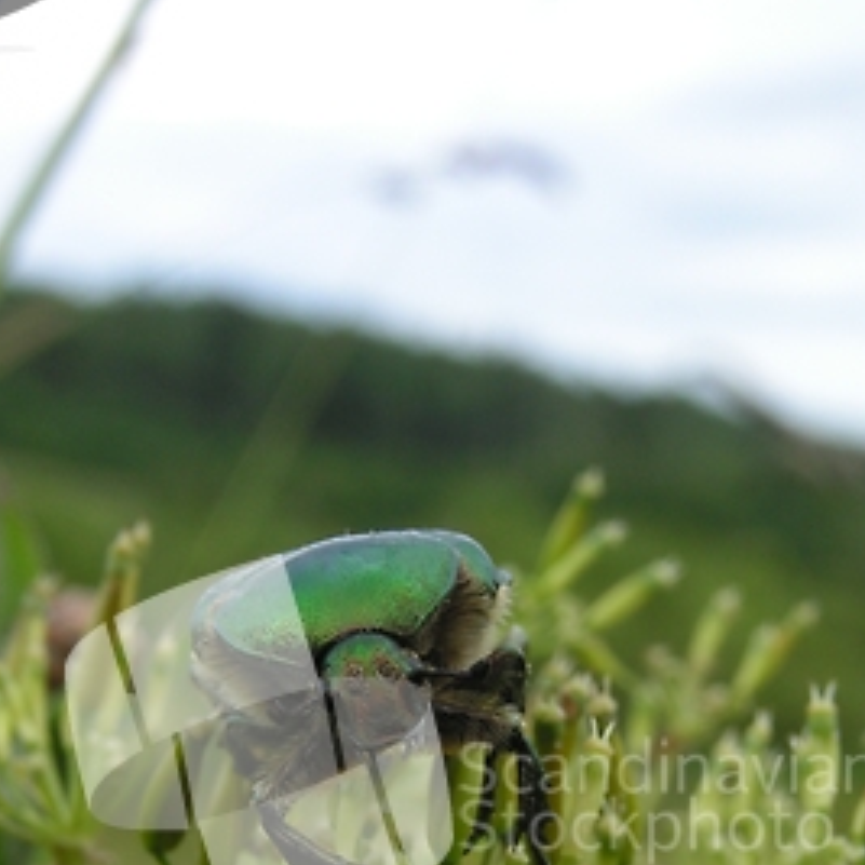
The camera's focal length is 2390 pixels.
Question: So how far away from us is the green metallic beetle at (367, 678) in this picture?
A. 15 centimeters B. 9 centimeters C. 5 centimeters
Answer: B

